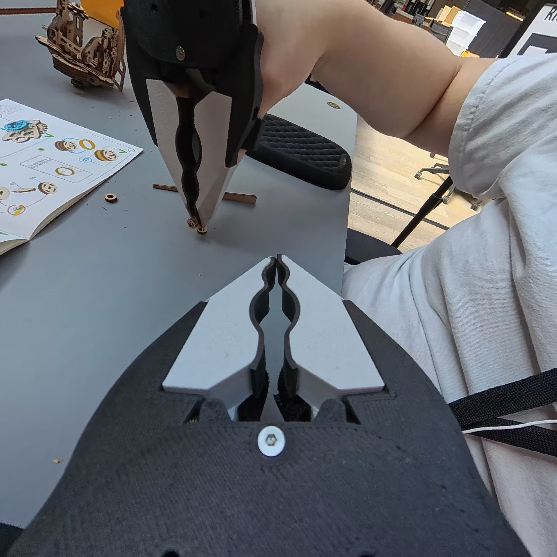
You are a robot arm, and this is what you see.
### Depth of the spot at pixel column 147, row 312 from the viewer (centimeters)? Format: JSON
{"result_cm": 16.3}

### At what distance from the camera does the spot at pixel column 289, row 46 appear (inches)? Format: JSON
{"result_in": 6.5}

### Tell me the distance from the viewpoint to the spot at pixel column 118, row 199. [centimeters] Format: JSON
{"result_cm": 21.3}

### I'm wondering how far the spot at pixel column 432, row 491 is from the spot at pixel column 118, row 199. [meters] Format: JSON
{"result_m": 0.268}

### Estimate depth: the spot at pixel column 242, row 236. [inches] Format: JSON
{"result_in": 9.1}

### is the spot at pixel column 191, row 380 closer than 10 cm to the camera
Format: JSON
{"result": true}

